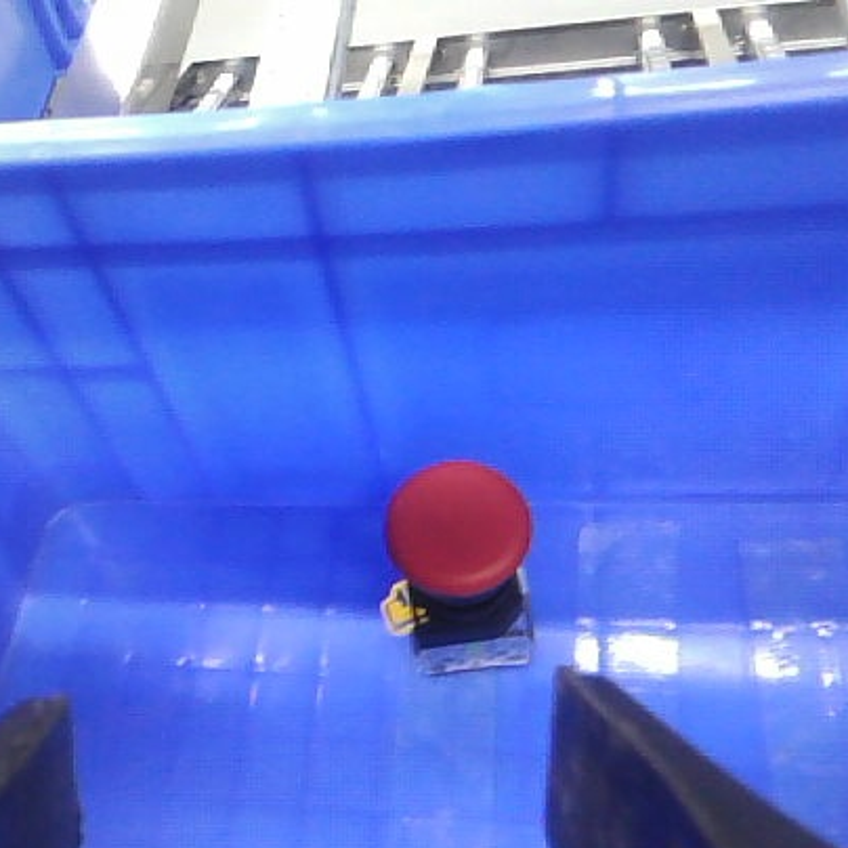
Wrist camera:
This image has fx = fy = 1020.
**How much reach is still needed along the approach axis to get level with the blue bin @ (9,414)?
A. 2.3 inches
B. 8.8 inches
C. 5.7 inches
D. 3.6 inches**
B

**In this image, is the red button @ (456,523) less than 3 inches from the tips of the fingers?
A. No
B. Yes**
A

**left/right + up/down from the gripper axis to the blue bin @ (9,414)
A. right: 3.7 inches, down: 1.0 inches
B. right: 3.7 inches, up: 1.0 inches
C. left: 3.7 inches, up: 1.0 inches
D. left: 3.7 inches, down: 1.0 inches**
D

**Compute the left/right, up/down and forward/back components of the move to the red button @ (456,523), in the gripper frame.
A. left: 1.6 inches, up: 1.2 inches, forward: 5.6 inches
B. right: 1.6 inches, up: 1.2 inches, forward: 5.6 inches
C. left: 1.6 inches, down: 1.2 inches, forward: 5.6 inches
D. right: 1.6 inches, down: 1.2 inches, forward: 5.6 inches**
D

